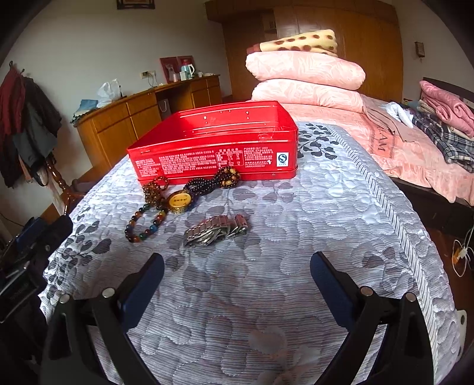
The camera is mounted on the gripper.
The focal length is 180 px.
Swinging the camera to the right, is the brown cloth near column 376, row 114 lost from view earlier or later than the middle of the current shot? Later
Suppose a camera move to centre the brown cloth near column 376, row 114 is too small. Which side of centre will the brown cloth near column 376, row 114 still be on, left or right? Right
